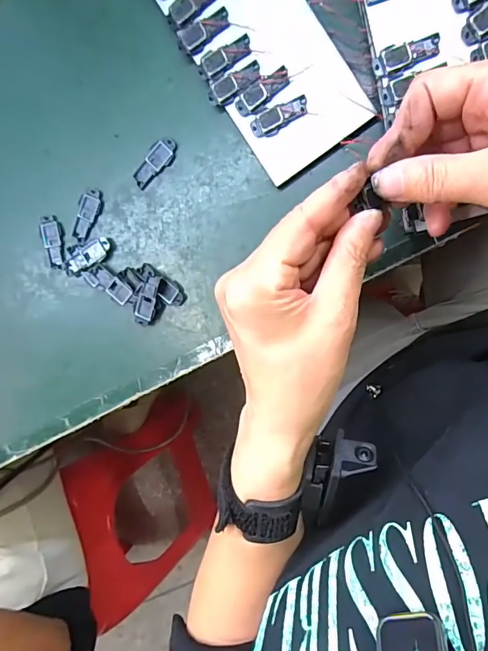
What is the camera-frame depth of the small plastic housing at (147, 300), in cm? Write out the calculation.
Opposite edges: (150, 276), (143, 324)
Physical size parallel to the image plane ≈ 3.6 cm
Size in the image = √((150 - 143)² + (324 - 276)²) = 49 px
Focal length ≈ 440 px
Depth = focal length · physical size / size in the image = 440 · 3.6 / 49 = 32.3 cm
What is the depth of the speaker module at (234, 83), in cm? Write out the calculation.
Opposite edges: (210, 100), (259, 66)
Physical size parallel to the image plane ≈ 4.0 cm
Size in the image = √((259 - 210)² + (100 - 66)²) = 60 px
Depth = focal length · physical size / size in the image = 440 · 4.0 / 60 = 29.3 cm
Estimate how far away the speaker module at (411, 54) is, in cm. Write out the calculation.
Opposite edges: (373, 66), (439, 44)
Physical size parallel to the image plane ≈ 4.1 cm
Size in the image = √((439 - 373)² + (66 - 44)²) = 70 px
Depth = focal length · physical size / size in the image = 440 · 4.1 / 70 = 25.8 cm
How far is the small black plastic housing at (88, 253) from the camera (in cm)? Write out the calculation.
Opposite edges: (66, 268), (111, 242)
Physical size parallel to the image plane ≈ 3.7 cm
Size in the image = √((111 - 66)² + (268 - 242)²) = 52 px
Depth = focal length · physical size / size in the image = 440 · 3.7 / 52 = 31.3 cm
